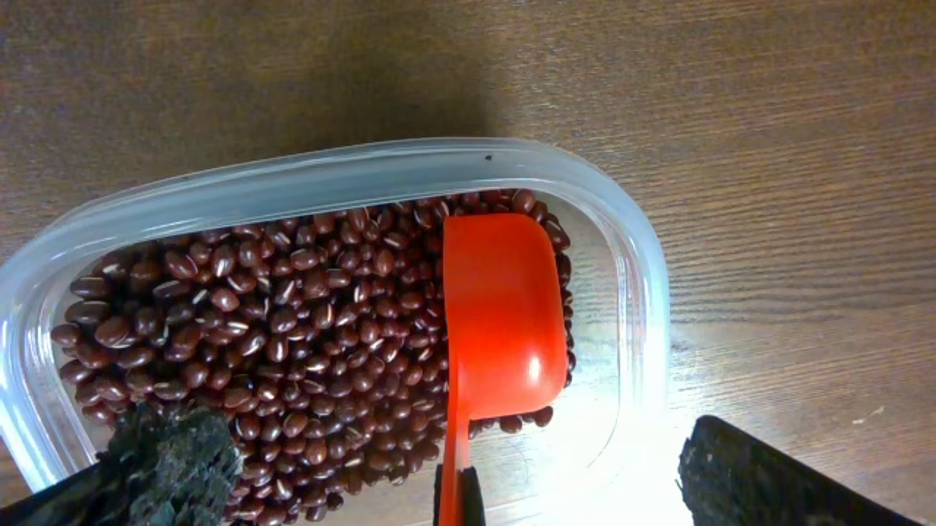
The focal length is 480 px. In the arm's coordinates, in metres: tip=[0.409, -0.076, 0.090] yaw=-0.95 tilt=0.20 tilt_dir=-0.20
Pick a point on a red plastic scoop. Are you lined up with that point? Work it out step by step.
Red plastic scoop: pixel (508, 358)
Going straight down, the gripper lands at: (439, 327)
Gap right in the picture ≈ 0.015 m
Gap up in the picture ≈ 0.002 m
Picture right, in the arm's axes = (cos(yaw), sin(yaw)) = (cos(-0.95), sin(-0.95)) = (0.582, -0.813)
Picture up, in the arm's axes = (-sin(yaw), cos(yaw)) = (0.813, 0.582)
Move = gap right × picture right + gap up × picture up = 0.015 × (0.582, -0.813) + 0.002 × (0.813, 0.582) = (0.010, -0.011) m
Goal = tip + move = (0.409, -0.076) + (0.010, -0.011) = (0.419, -0.087) m
Length of the move = √(0.010² + (-0.011)²) = 0.015 m
Lined up (within 0.02 m)? 0.015 < 0.02, so yes
